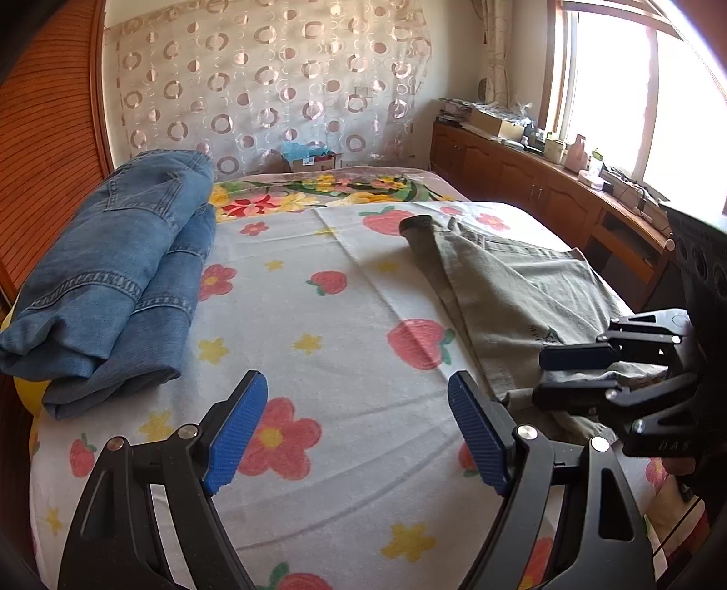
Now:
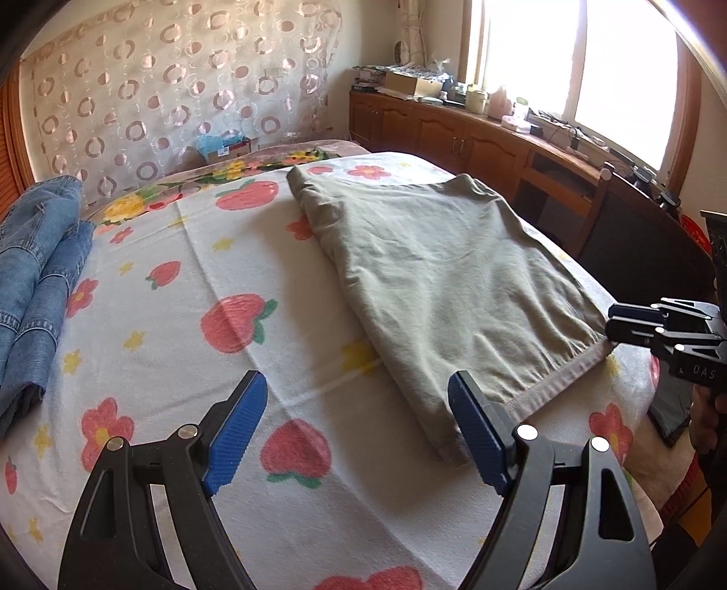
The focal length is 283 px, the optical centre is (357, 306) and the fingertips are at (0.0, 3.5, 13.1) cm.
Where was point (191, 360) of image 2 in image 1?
[383, 372]
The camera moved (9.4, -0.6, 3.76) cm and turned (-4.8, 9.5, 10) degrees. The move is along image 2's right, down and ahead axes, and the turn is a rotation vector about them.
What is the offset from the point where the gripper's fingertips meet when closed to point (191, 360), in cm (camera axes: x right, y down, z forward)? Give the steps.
Same point in image 1: (383, 372)
Lens distortion: too large to triangulate
Estimated depth ≈ 14.8 cm
Right of the camera ≈ -10.1 cm
Down from the camera ≈ 3.3 cm
From the fingertips = (right, down, depth) − fingertips = (-10.1, 3.3, 14.8) − (0.0, 3.5, 13.1) = (-10.1, -0.2, 1.7) cm
If I closed now, would that point be between the fingertips? no
